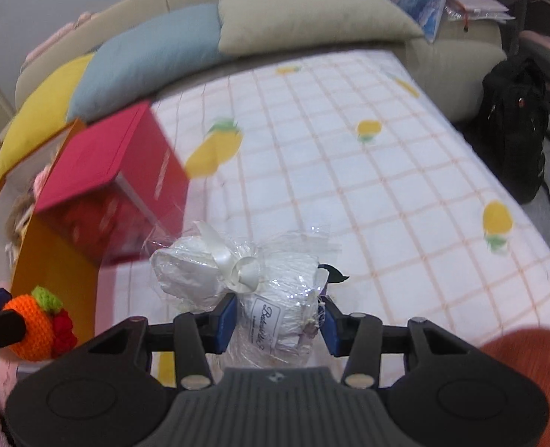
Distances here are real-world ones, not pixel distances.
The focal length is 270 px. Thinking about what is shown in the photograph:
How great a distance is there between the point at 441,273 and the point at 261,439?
0.235 m

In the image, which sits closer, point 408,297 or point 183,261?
point 183,261

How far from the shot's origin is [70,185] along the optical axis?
0.660ft

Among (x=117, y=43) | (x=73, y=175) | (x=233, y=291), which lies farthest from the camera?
(x=117, y=43)

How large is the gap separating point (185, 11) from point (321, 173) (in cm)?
68.9

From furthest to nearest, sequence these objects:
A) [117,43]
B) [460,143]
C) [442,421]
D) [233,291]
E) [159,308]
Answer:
1. [117,43]
2. [460,143]
3. [159,308]
4. [233,291]
5. [442,421]

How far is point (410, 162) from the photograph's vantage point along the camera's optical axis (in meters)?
0.292

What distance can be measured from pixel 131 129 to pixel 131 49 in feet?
1.651

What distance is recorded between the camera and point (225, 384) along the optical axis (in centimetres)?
5.3

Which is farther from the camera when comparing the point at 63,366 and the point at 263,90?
the point at 263,90

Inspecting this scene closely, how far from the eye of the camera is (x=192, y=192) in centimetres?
32.8

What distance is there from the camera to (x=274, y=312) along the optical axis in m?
0.124

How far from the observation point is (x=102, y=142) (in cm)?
22.6

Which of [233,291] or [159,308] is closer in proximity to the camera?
[233,291]

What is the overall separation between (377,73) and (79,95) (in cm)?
66.0

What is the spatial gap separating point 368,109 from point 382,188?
151mm

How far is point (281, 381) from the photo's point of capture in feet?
0.175

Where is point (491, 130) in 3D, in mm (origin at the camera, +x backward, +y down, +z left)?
(-553, -260, -581)

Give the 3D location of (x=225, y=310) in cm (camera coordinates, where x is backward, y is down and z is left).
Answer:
(-11.3, 3.6, 2.1)

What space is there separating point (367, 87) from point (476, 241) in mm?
297

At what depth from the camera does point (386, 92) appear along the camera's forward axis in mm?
379

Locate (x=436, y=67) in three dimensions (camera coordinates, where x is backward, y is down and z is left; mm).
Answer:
(-555, -413, -418)

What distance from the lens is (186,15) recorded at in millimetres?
571
